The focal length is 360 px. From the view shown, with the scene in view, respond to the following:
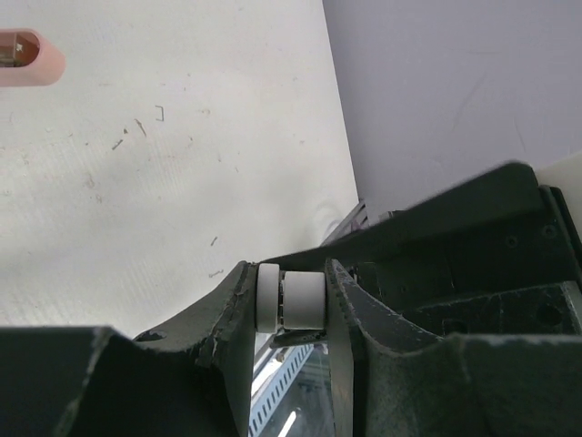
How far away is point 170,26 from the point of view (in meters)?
0.329

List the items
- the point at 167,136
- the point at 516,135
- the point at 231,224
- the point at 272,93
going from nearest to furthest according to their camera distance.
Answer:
the point at 167,136, the point at 231,224, the point at 272,93, the point at 516,135

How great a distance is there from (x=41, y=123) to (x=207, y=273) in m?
0.190

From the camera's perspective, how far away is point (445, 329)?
0.146 m

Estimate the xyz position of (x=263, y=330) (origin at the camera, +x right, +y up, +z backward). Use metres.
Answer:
(-0.010, -0.040, -0.130)

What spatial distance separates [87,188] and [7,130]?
2.25 inches

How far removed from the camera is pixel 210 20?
0.379m

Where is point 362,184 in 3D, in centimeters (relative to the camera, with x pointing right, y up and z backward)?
(15.6, 8.3, -78.5)

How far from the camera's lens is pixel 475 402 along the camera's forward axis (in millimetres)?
30

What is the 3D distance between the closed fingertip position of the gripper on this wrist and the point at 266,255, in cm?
30.3

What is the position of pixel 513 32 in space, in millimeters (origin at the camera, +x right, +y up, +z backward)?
(363, 310, -576)

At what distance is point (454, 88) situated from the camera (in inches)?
25.25

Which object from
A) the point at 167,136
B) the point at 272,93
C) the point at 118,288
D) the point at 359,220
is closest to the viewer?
the point at 118,288

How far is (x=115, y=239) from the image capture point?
272 mm

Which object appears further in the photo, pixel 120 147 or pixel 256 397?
pixel 256 397

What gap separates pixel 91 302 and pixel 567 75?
2.377ft

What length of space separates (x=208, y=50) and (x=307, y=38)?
0.269 metres

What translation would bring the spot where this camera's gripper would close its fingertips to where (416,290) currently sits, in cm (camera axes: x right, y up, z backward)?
(6.6, -1.8, -3.7)

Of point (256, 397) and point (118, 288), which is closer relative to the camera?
point (118, 288)

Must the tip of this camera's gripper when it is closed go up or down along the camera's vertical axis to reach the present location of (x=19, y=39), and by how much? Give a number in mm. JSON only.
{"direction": "up", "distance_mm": 104}

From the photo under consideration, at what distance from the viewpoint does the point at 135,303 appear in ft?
0.934

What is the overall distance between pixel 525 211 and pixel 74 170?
10.60 inches

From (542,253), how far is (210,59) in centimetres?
35.2

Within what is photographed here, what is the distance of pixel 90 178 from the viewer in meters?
0.257

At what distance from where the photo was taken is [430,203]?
0.157 meters

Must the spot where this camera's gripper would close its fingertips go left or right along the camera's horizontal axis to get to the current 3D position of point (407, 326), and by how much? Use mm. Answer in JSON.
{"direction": "right", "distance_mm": 26}

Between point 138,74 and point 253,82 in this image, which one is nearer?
point 138,74
